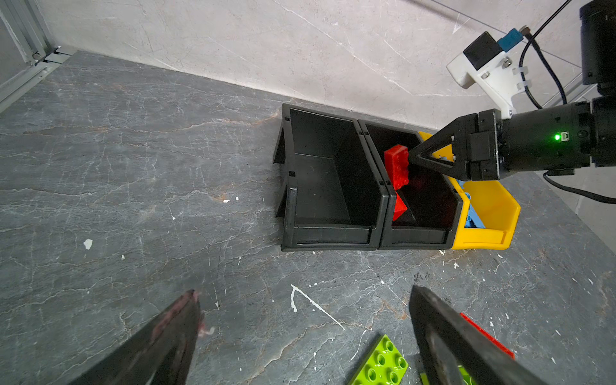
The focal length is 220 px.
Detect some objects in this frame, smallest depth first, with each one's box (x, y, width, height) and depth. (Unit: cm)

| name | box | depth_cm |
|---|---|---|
| green toy brick | [348, 335, 60, 50] | 20.9 |
| black plastic bin | [358, 120, 105, 129] | 32.8 |
| black plastic bin | [274, 104, 115, 147] | 33.2 |
| blue toy brick | [465, 193, 21, 35] | 34.6 |
| yellow plastic bin | [433, 145, 88, 105] | 35.0 |

